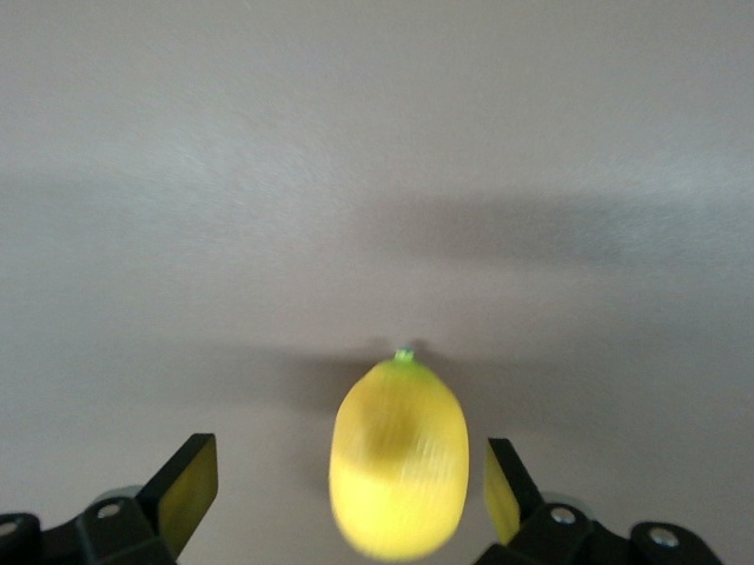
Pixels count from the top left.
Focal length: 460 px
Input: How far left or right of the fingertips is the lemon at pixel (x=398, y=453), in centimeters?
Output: 1.8 cm right or so.
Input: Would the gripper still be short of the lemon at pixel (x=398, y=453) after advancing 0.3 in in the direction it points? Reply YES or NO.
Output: YES
